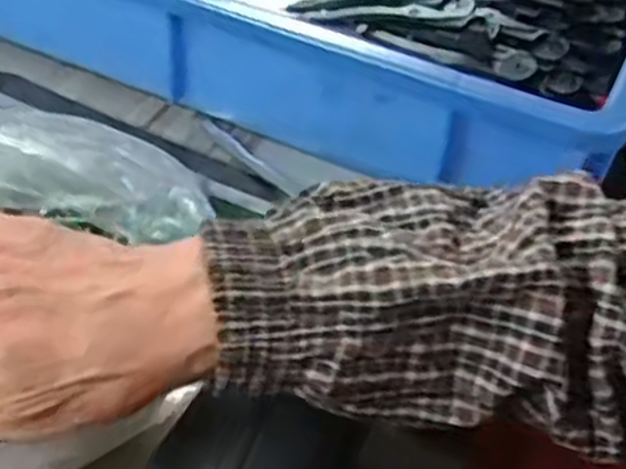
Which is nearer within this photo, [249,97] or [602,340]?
[602,340]

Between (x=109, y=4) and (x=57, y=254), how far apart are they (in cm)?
20.9

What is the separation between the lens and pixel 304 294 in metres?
0.280

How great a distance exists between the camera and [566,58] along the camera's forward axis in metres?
0.529

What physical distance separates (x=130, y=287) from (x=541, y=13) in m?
0.357

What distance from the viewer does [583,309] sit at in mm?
298

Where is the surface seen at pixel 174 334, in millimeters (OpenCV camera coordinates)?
(-43, 31, 277)

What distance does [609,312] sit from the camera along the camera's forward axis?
291 millimetres

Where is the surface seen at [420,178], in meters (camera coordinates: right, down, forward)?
(0.052, -0.028, 0.447)

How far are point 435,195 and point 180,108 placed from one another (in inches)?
8.20

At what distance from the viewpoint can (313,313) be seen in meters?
0.279

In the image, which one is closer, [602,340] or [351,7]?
[602,340]

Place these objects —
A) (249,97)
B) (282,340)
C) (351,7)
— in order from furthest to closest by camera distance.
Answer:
(351,7) → (249,97) → (282,340)

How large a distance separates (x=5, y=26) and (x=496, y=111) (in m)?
0.299

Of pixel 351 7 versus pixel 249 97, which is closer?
pixel 249 97

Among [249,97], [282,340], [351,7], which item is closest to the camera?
[282,340]

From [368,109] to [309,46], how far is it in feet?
0.138

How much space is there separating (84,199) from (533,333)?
19.1 cm

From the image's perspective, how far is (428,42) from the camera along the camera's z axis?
54.6cm

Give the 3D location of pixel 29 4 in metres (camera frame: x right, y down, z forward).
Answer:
(-0.160, -0.130, 0.493)

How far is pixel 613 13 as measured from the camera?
0.550m

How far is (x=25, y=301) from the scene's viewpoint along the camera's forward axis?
0.278 metres

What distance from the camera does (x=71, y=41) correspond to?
49.8cm
